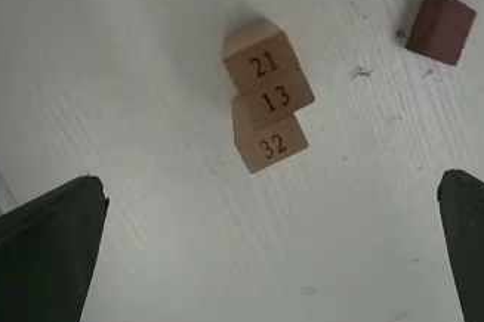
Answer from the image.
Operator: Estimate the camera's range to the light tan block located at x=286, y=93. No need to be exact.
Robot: Depth: 21 centimetres.
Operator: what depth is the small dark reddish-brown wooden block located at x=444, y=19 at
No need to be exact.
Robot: Depth: 27 centimetres.
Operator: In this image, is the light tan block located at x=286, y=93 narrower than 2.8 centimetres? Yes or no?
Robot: Yes
